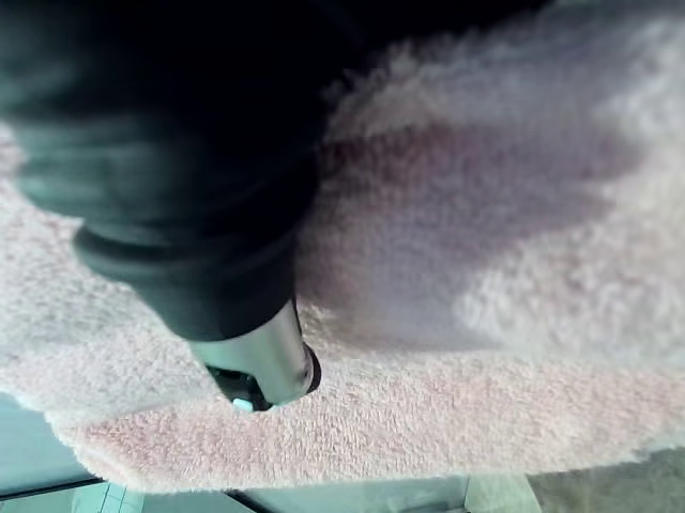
distance the surface at (496, 90) to the surface at (644, 437): 18.1 centimetres
the surface at (262, 355) observed depth: 8.1 centimetres
closer to camera (the surface at (644, 437) vs the surface at (382, 94)): the surface at (382, 94)
